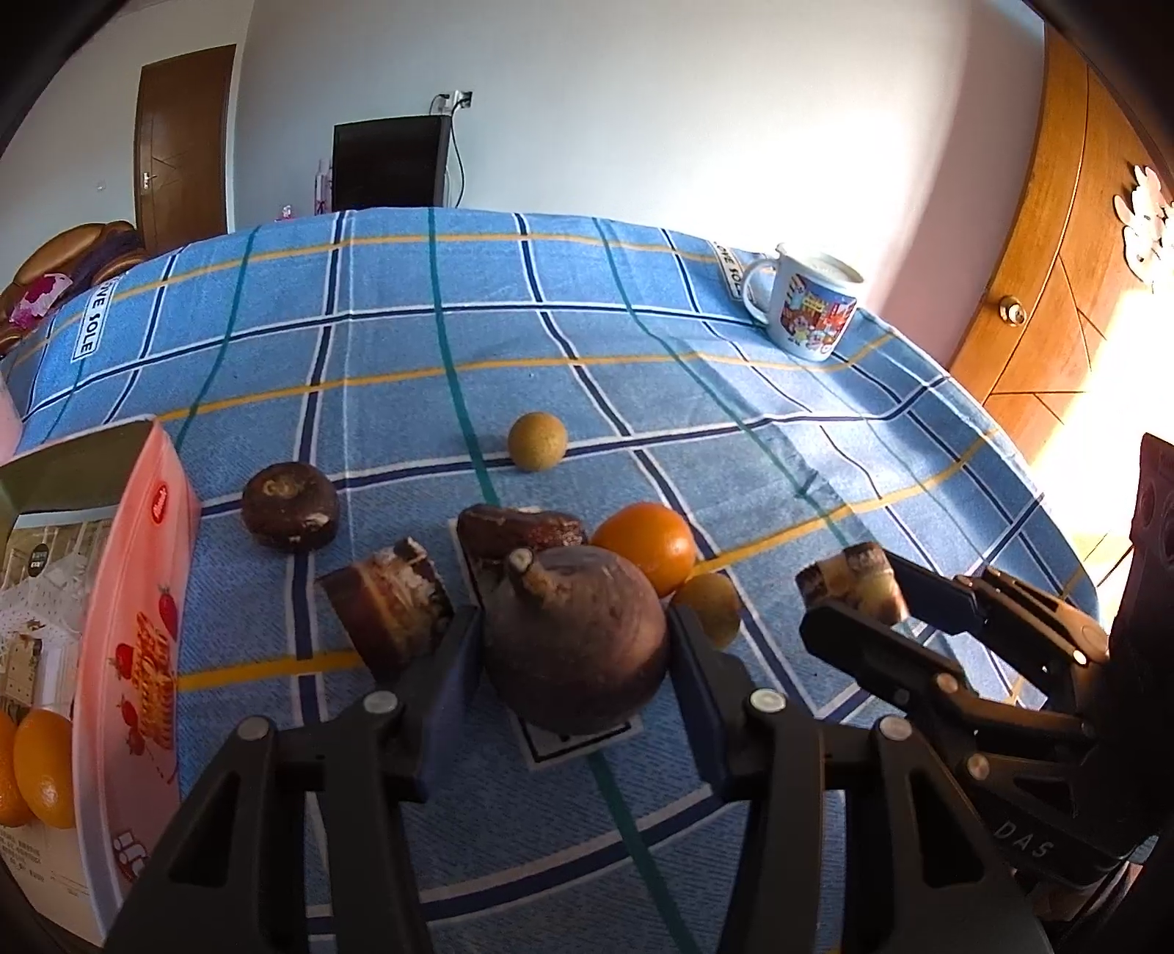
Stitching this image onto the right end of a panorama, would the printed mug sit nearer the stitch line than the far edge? No
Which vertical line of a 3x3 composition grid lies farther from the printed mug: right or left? Left
